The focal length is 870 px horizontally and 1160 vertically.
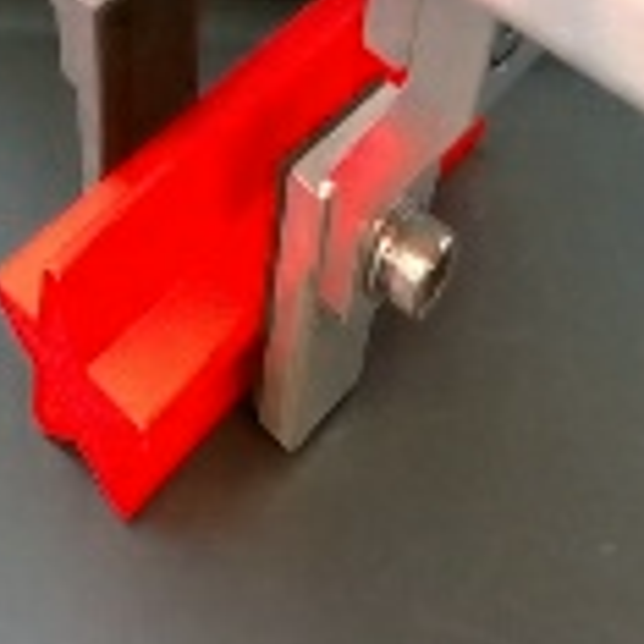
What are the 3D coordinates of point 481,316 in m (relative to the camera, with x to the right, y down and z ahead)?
(0.028, 0.000, 0.164)

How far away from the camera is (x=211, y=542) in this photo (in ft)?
0.432

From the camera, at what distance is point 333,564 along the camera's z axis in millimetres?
132

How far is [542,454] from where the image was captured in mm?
148

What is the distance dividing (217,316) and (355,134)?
0.030 m

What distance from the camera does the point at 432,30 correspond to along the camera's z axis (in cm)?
10.5

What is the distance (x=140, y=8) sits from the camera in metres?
0.134

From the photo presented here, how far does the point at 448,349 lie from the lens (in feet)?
0.521

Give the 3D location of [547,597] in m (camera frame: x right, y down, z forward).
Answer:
(0.033, 0.031, 0.134)

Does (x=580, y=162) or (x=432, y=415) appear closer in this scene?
(x=432, y=415)

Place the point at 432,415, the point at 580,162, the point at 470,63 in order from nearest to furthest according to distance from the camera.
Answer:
1. the point at 470,63
2. the point at 432,415
3. the point at 580,162

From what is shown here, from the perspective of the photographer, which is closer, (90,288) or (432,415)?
(90,288)

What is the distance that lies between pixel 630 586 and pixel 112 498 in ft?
0.258

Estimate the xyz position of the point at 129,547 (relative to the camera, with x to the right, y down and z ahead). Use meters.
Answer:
(-0.030, 0.026, 0.129)

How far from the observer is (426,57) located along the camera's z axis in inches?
4.22

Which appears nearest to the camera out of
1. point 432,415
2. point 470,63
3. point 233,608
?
point 470,63

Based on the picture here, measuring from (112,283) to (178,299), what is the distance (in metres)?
0.011

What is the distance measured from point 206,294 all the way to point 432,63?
4.3cm

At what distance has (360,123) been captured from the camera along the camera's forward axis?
0.378 ft

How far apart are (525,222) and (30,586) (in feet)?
0.354

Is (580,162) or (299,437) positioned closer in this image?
(299,437)

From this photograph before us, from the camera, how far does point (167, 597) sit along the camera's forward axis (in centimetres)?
12.5
